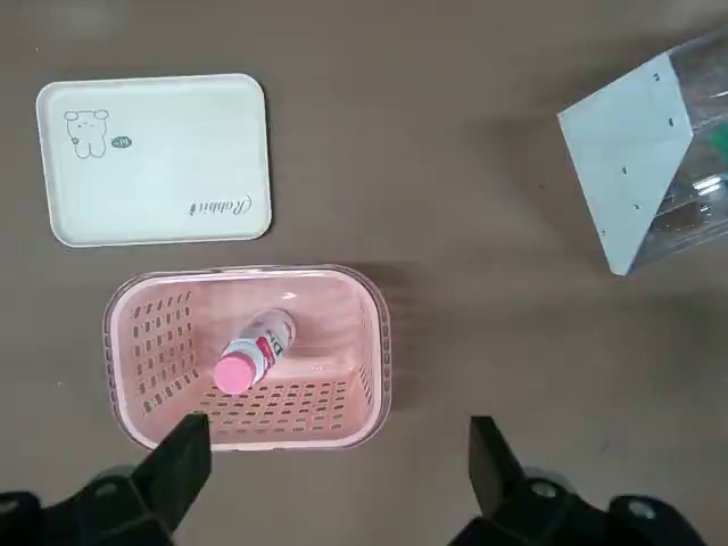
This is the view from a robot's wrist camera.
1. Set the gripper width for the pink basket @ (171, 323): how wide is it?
20.0 cm.
